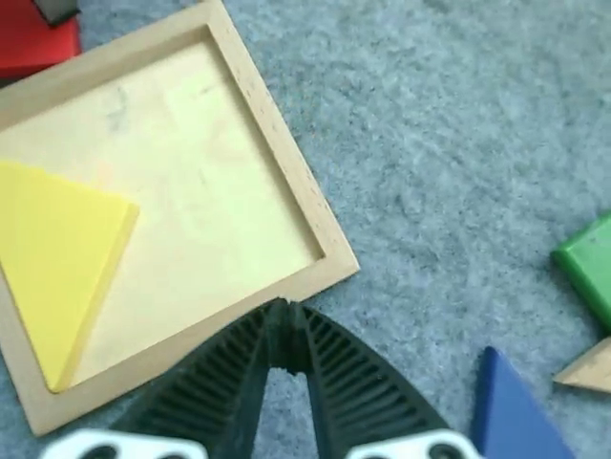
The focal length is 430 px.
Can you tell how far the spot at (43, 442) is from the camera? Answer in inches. approximately 5.8 inches
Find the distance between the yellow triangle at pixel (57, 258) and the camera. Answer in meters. approximately 0.150 meters
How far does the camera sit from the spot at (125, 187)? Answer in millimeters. approximately 163 millimeters
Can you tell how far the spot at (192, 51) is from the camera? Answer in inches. approximately 6.7 inches
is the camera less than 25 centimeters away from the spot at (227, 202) yes
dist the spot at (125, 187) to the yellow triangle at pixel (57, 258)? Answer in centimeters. approximately 3.4 centimeters
